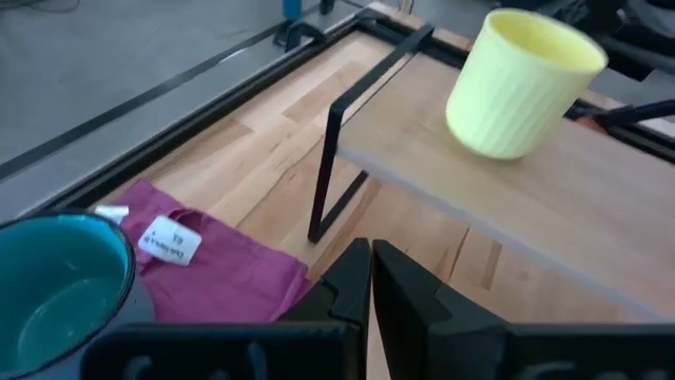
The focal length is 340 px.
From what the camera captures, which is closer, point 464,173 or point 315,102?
point 464,173

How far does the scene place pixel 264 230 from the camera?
1.302 ft

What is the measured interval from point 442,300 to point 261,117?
492 mm

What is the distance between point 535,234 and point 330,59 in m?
0.522

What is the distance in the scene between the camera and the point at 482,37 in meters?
0.247

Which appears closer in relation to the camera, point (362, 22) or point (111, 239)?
point (111, 239)

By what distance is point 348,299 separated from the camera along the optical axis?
0.216 ft

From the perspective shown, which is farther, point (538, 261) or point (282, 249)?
point (282, 249)

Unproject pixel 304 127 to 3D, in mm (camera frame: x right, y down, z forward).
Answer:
(-55, -101, 520)

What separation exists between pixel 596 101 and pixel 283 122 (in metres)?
0.655

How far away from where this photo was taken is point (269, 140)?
0.490 metres

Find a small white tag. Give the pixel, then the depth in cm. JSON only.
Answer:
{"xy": [172, 242], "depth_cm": 34.6}

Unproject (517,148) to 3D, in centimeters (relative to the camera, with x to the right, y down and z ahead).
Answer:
(14.4, -3.7, 27.6)

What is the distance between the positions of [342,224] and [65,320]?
0.283m

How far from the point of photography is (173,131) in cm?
45.2

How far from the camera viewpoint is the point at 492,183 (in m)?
0.277

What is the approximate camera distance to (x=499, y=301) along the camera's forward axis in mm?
391

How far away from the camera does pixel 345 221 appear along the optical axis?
42.7 cm
